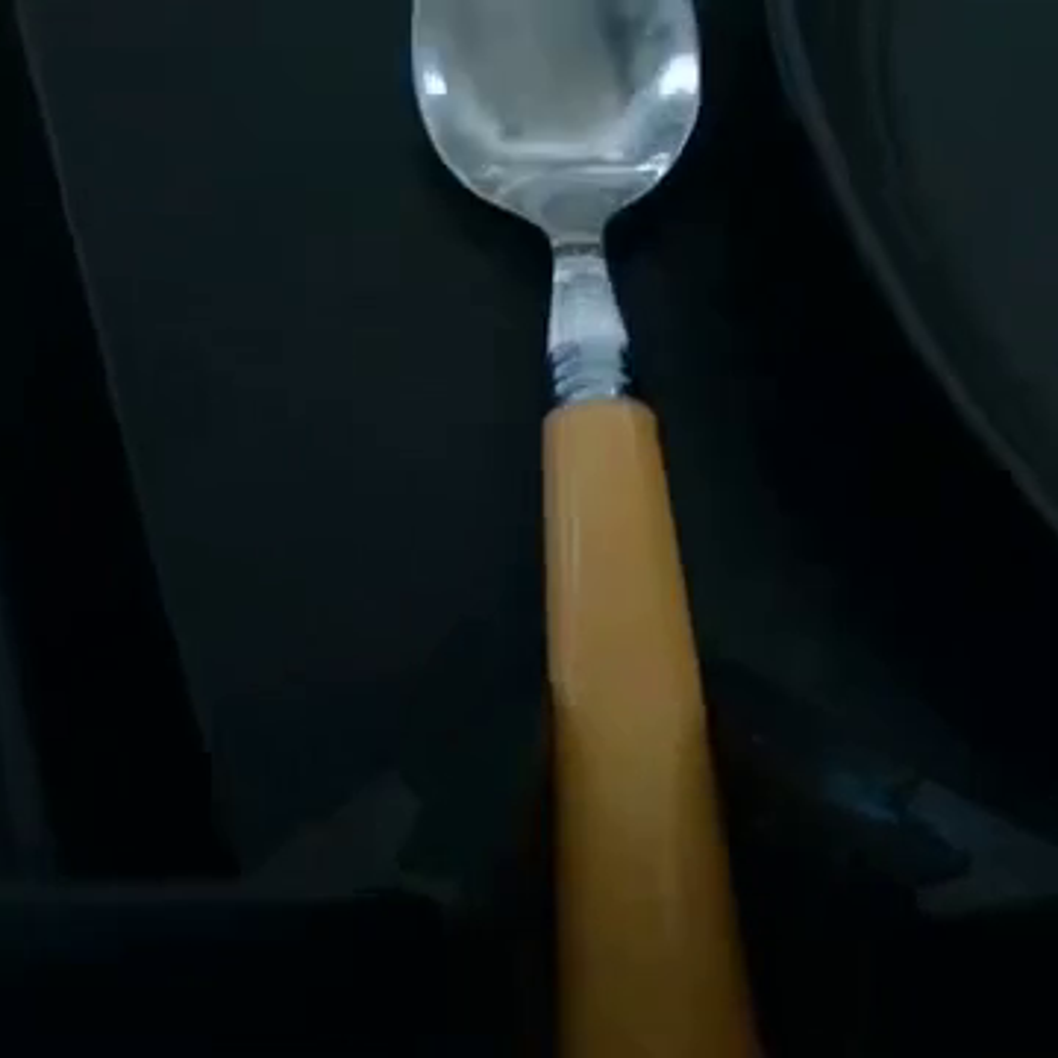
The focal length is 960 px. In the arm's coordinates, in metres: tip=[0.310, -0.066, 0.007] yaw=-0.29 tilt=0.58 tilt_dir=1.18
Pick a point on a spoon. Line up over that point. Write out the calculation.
Spoon: pixel (556, 77)
Where the gripper would land: (636, 704)
Error right in the picture ≈ -0.008 m
Error up in the picture ≈ 0.093 m
Picture right, in the arm's axes = (cos(yaw), sin(yaw)) = (cos(-0.29), sin(-0.29)) = (0.958, -0.286)
Picture up, in the arm's axes = (-sin(yaw), cos(yaw)) = (0.286, 0.958)
Move = error right × picture right + error up × picture up = -0.008 × (0.958, -0.286) + 0.093 × (0.286, 0.958) = (0.019, 0.091) m
Target = tip + move = (0.310, -0.066) + (0.019, 0.091) = (0.329, 0.025) m
Length of the move = √(0.019² + 0.091²) = 0.093 m
Lined up before moving (within 0.02 m)? 0.093 ≥ 0.02, so no
